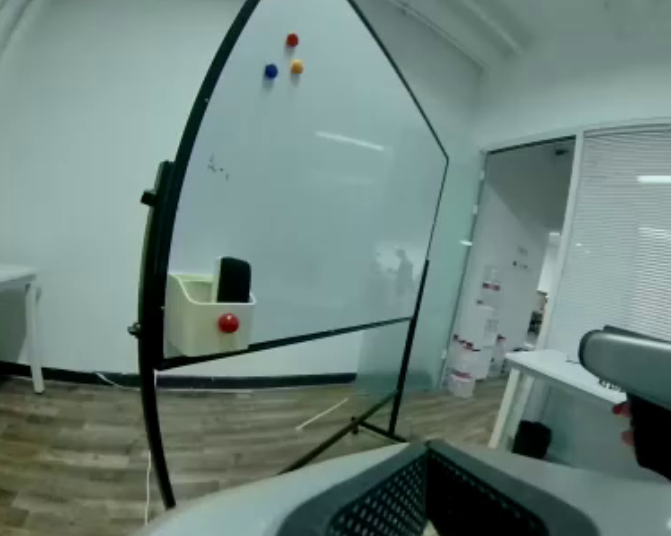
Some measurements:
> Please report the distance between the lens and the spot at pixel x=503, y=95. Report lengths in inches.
81.7
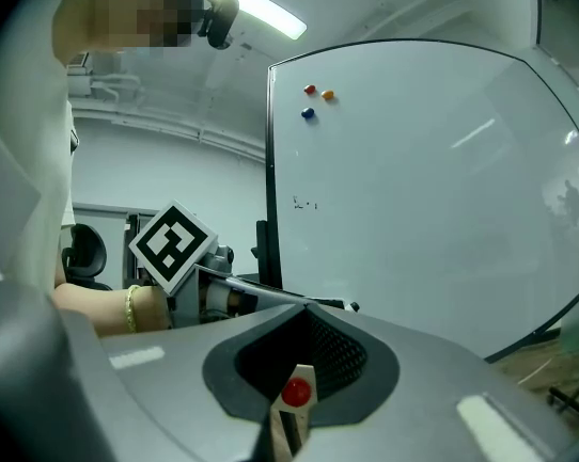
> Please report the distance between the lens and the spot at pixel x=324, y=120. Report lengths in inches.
11.6
